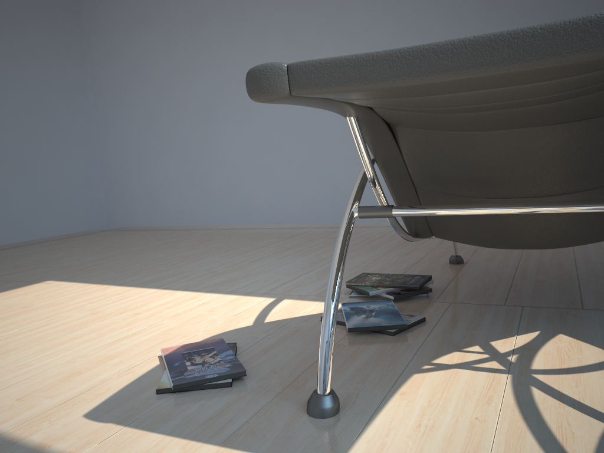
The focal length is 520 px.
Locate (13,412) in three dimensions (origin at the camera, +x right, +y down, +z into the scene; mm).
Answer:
(-703, 453, 1276)

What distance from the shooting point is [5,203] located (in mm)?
4803

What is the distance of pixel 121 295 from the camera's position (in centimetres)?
249

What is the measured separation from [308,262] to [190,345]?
147cm

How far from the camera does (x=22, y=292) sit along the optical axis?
273cm

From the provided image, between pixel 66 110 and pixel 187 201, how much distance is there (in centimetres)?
159

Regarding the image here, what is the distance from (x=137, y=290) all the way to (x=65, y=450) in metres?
1.55

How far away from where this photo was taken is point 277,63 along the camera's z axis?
725 mm

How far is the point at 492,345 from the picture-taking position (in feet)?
4.90

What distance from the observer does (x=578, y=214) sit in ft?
4.53

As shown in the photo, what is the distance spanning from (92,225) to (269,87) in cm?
546

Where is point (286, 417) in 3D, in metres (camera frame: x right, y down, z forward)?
(-0.03, 0.42, 1.15)

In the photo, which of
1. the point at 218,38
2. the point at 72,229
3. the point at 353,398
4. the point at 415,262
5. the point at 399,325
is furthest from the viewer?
the point at 72,229

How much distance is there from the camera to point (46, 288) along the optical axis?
279 centimetres

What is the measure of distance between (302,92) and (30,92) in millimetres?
5185

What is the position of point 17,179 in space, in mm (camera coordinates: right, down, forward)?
(-2672, -447, 4921)

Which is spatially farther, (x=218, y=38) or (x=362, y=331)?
(x=218, y=38)

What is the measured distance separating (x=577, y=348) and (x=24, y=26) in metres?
5.43

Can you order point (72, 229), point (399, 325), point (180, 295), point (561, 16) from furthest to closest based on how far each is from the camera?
point (72, 229)
point (561, 16)
point (180, 295)
point (399, 325)

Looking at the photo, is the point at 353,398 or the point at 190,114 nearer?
the point at 353,398

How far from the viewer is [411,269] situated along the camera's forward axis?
2.63m

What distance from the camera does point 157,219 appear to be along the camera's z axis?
553cm

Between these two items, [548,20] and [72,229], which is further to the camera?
[72,229]
